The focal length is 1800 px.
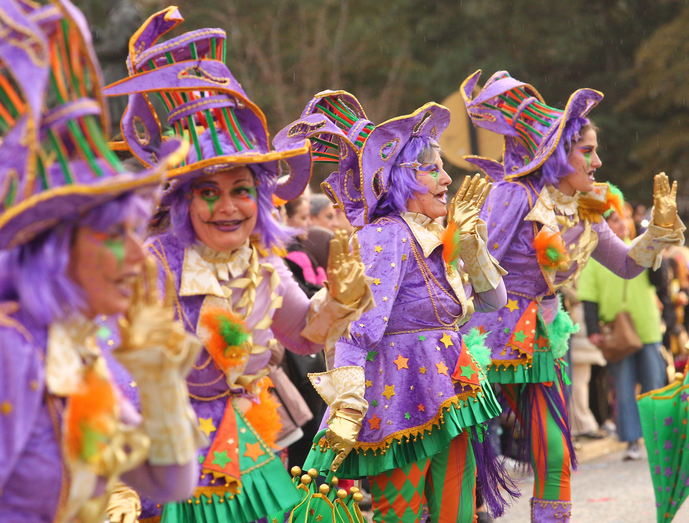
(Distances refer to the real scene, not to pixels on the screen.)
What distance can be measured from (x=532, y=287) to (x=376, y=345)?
2.19m

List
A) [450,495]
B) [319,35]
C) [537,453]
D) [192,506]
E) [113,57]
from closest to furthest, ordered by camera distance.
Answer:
1. [192,506]
2. [450,495]
3. [537,453]
4. [113,57]
5. [319,35]

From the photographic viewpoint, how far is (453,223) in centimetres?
779

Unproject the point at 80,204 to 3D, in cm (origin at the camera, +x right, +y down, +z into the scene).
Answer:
(-56, -12, 380)

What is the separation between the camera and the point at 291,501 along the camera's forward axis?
235 inches

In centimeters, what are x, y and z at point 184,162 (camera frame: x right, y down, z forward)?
(-53, -33, 596)

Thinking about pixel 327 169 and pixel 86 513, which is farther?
pixel 327 169

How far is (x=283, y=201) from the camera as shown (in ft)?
23.4

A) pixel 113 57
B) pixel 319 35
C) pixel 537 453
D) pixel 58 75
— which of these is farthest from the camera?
pixel 319 35

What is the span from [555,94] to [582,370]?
20.4 m

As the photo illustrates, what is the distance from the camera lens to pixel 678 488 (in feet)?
29.6

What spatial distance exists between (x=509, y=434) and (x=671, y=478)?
2837 millimetres

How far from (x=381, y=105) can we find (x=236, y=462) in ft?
97.0

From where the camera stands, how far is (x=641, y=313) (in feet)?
50.2

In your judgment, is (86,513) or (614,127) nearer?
(86,513)

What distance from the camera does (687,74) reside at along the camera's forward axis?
33.0m

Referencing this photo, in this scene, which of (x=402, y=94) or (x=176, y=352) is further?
(x=402, y=94)

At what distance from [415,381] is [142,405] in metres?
3.45

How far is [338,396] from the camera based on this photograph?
6.90 meters

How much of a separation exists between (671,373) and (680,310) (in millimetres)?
1526

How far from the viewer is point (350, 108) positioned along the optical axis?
8.15 metres

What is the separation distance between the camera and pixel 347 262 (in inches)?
231

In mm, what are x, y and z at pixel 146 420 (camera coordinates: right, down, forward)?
(-460, 370, 4168)
